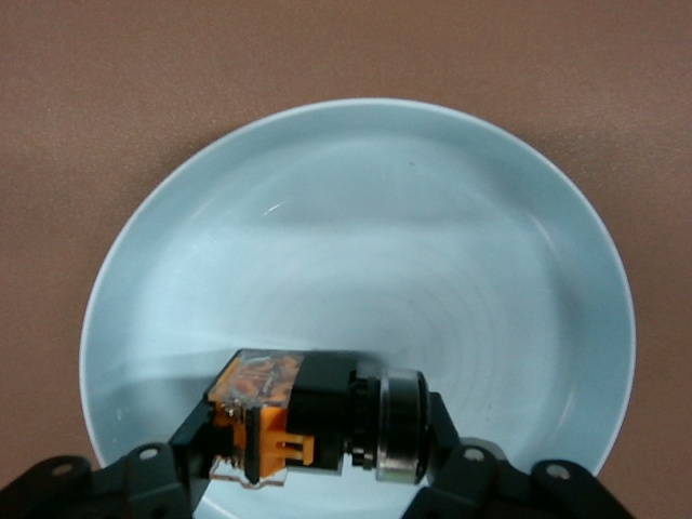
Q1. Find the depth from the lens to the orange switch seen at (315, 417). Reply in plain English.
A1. Close to 0.120 meters.

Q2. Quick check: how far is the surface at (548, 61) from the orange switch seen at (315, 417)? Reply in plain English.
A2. Straight line: 0.140 meters.

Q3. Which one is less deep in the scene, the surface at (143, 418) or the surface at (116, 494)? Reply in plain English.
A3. That's the surface at (116, 494).

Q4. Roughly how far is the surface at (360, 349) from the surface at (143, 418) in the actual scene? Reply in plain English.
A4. About 0.082 meters apart.

